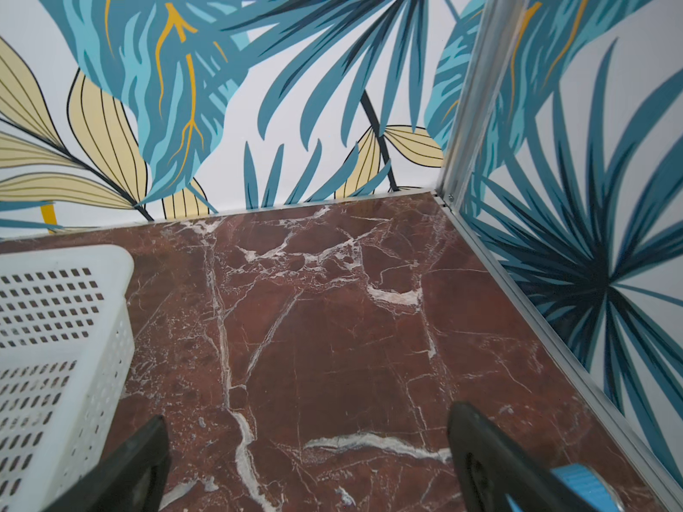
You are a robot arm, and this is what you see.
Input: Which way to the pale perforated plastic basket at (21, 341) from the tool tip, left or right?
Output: Pretty sure it's left.
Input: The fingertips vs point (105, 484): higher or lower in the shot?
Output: The fingertips are higher in the shot.
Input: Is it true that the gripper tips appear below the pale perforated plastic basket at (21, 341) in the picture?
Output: Yes.
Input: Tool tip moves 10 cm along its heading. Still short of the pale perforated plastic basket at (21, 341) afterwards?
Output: yes
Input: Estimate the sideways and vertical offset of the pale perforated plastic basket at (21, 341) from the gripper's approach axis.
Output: Shift 30.0 cm left and 12.3 cm down.
